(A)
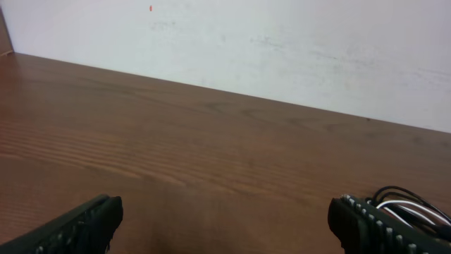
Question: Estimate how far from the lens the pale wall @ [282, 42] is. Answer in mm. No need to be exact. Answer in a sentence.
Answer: Measured from the camera, the pale wall @ [282, 42] is 551 millimetres away.

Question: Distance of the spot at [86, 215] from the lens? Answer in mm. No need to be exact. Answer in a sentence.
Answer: The depth of the spot at [86, 215] is 73 millimetres.

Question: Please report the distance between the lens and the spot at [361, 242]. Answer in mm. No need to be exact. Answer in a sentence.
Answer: The scene depth at the spot at [361, 242] is 72 millimetres.

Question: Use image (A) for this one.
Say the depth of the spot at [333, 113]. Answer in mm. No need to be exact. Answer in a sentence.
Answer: From the lens, the spot at [333, 113] is about 627 millimetres away.

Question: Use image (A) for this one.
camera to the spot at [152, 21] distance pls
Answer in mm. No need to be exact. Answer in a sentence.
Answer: The spot at [152, 21] appears at a camera distance of 536 millimetres.

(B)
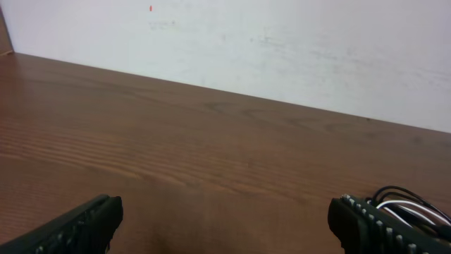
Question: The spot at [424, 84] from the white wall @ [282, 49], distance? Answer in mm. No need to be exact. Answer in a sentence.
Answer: The spot at [424, 84] and the white wall @ [282, 49] sit about 390 millimetres from each other.

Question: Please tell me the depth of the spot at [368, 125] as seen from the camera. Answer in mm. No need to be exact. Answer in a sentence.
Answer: The spot at [368, 125] sits 606 millimetres from the camera.

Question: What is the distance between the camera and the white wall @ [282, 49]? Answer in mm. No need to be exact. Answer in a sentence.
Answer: Looking through the camera, the white wall @ [282, 49] is about 560 millimetres away.

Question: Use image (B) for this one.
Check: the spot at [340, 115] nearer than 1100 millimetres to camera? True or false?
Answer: true

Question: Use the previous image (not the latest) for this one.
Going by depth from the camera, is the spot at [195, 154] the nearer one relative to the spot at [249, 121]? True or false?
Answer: true

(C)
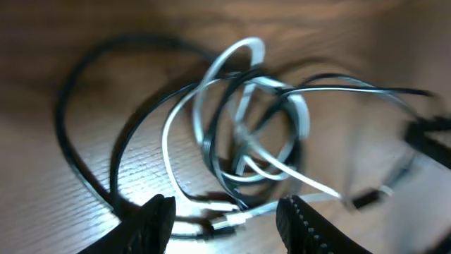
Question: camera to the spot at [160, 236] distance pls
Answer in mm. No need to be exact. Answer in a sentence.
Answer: Relative to the camera, the spot at [160, 236] sits at a depth of 89 millimetres.

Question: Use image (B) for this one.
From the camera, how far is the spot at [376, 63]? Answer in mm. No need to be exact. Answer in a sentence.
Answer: As far as I can tell, the spot at [376, 63] is 568 millimetres from the camera.

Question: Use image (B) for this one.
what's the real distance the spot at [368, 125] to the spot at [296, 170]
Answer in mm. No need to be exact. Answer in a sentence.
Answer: The 3D distance between the spot at [368, 125] and the spot at [296, 170] comes to 346 millimetres.

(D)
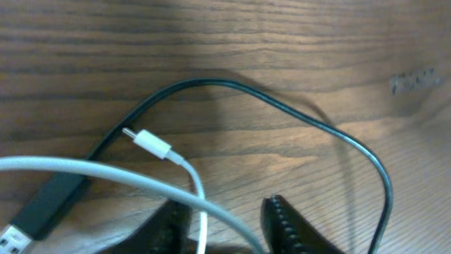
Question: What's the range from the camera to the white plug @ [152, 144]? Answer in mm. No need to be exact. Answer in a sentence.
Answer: The white plug @ [152, 144] sits 115 millimetres from the camera.

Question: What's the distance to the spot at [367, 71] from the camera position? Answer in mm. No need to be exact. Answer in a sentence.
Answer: Relative to the camera, the spot at [367, 71] sits at a depth of 192 millimetres.

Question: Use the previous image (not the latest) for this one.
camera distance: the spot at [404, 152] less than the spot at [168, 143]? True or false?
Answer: false

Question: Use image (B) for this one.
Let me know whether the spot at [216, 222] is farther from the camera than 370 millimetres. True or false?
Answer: false

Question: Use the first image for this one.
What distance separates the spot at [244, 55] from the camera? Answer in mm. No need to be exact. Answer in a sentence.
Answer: From the lens, the spot at [244, 55] is about 569 millimetres away.

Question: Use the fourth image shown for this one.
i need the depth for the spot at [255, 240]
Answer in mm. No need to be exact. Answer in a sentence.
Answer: The camera's distance to the spot at [255, 240] comes out to 138 millimetres.

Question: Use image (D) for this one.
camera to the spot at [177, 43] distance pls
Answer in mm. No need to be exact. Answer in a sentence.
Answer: The estimated depth of the spot at [177, 43] from the camera is 126 millimetres.

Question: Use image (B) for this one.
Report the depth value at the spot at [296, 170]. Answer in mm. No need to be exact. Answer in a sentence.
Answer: The photo places the spot at [296, 170] at a depth of 391 millimetres.

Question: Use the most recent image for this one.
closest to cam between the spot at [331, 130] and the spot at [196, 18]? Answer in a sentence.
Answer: In the comparison between the spot at [331, 130] and the spot at [196, 18], the closer to the camera is the spot at [196, 18].

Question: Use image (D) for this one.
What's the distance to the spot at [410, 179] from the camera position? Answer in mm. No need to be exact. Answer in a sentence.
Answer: The distance from the camera to the spot at [410, 179] is 211 millimetres.

